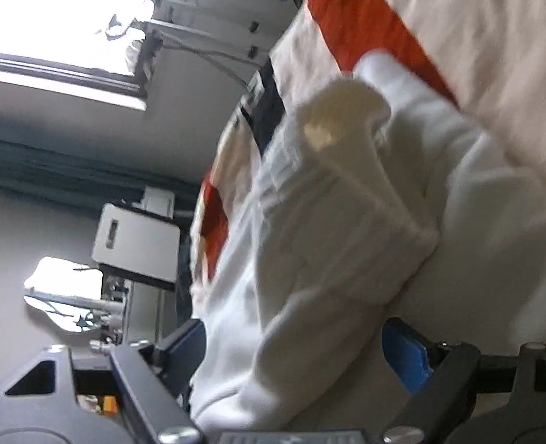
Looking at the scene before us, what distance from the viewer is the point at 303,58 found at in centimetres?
46.4

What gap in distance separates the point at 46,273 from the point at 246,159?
174.4cm

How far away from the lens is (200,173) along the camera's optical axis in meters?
2.098

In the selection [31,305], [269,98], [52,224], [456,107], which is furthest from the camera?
[52,224]

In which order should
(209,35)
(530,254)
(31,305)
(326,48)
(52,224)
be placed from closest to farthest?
(530,254), (326,48), (209,35), (31,305), (52,224)

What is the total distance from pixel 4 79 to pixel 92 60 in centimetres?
52.1

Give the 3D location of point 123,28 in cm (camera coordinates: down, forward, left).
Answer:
(-69.0, 116.5, 53.9)

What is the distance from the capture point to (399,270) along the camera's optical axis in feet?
0.476

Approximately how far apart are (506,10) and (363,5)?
7.57 inches

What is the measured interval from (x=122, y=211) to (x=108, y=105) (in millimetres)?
625

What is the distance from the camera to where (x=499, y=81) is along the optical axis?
0.190m

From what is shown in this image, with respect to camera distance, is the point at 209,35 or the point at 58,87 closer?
the point at 209,35

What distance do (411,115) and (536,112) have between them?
0.246 feet

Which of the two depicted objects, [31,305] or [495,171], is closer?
[495,171]

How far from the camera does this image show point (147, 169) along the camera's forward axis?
2.065 meters

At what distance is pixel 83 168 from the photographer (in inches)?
75.33

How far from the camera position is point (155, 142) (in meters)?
1.957

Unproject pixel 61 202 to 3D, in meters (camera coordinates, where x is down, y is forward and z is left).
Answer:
(-0.128, 2.039, 1.266)

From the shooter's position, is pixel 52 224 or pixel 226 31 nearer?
pixel 226 31

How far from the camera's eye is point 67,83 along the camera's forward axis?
67.84 inches

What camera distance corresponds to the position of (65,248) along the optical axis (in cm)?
200.8

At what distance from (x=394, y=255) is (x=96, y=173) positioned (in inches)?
81.97

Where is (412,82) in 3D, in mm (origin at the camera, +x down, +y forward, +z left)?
(-95, 235, -93)
